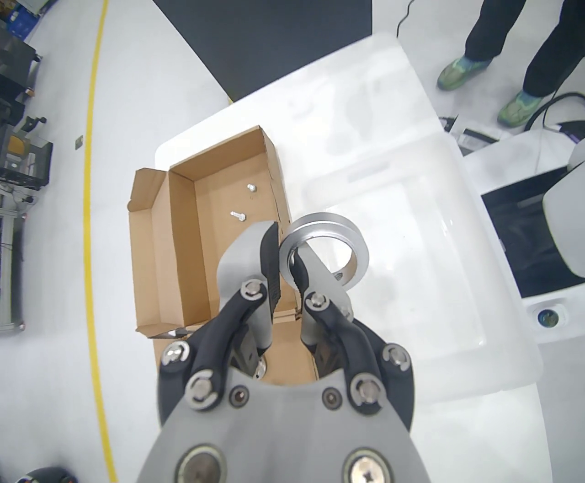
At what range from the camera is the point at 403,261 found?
0.337m

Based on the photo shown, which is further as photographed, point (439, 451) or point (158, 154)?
point (158, 154)

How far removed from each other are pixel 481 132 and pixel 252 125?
99.7cm

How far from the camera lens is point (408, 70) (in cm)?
36.5

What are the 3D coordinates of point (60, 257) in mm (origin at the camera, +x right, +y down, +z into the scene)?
(-1940, 110, 1764)

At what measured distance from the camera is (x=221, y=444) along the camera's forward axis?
50mm

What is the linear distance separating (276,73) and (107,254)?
165.0 centimetres

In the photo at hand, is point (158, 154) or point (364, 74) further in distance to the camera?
point (158, 154)

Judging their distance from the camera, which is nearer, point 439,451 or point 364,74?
point 439,451

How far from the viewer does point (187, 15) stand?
726 millimetres

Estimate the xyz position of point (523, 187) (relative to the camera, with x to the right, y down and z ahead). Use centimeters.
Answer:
(64.6, -15.4, 54.4)

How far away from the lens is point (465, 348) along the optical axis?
295 millimetres

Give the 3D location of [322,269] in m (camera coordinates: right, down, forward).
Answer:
(0.019, 0.012, 0.109)

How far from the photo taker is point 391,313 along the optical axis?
0.333 meters

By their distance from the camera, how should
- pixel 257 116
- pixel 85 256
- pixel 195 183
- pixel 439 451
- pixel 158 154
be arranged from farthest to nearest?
pixel 85 256 > pixel 158 154 > pixel 195 183 > pixel 257 116 > pixel 439 451

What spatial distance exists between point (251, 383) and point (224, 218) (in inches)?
16.47

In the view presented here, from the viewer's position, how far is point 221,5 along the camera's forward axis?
72.0 centimetres

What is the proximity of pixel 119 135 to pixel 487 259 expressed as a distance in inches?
91.99

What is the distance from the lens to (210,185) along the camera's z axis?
1.558 feet

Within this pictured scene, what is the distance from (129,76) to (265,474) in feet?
8.739

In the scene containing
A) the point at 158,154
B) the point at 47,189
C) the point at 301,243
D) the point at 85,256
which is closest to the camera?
the point at 301,243

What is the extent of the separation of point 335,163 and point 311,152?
0.053m

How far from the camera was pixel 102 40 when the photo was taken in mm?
2066
